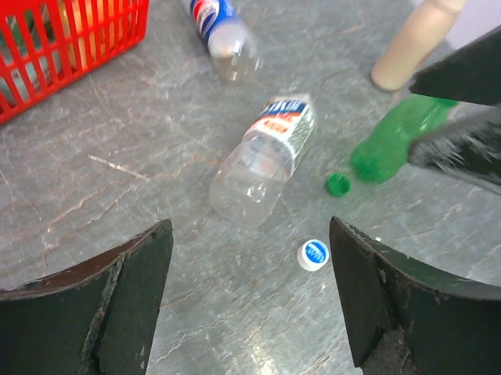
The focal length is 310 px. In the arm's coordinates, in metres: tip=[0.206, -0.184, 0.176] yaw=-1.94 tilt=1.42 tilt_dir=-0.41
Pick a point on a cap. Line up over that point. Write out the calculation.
Cap: pixel (314, 251)
Going straight down, the gripper lands at: (206, 300)
Offset right in the image ≈ 0.107 m
Offset up in the image ≈ 0.051 m
Image right, in the arm's axes = (cos(yaw), sin(yaw)) = (cos(-1.94), sin(-1.94)) = (-0.361, -0.933)
Image up, in the arm's axes = (-sin(yaw), cos(yaw)) = (0.933, -0.361)
Move = offset right * image right + offset up * image up = 0.107 * (-0.361, -0.933) + 0.051 * (0.933, -0.361) = (0.009, -0.118) m
Goal = tip + move = (0.206, -0.184) + (0.009, -0.118) = (0.215, -0.302) m
Length of the move = sqrt(0.009^2 + (-0.118)^2) = 0.118 m
Already lined up (within 0.02 m)? 0.118 >= 0.02, so no
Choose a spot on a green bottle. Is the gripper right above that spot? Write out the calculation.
Green bottle: pixel (380, 155)
Going straight down, the gripper lands at: (206, 300)
Offset right in the image ≈ 0.186 m
Offset up in the image ≈ 0.163 m
Image right, in the arm's axes = (cos(yaw), sin(yaw)) = (cos(-1.94), sin(-1.94)) = (-0.361, -0.933)
Image up, in the arm's axes = (-sin(yaw), cos(yaw)) = (0.933, -0.361)
Move = offset right * image right + offset up * image up = 0.186 * (-0.361, -0.933) + 0.163 * (0.933, -0.361) = (0.085, -0.232) m
Goal = tip + move = (0.206, -0.184) + (0.085, -0.232) = (0.291, -0.416) m
Length of the move = sqrt(0.085^2 + (-0.232)^2) = 0.247 m
Lined up (within 0.02 m)? 0.247 >= 0.02, so no
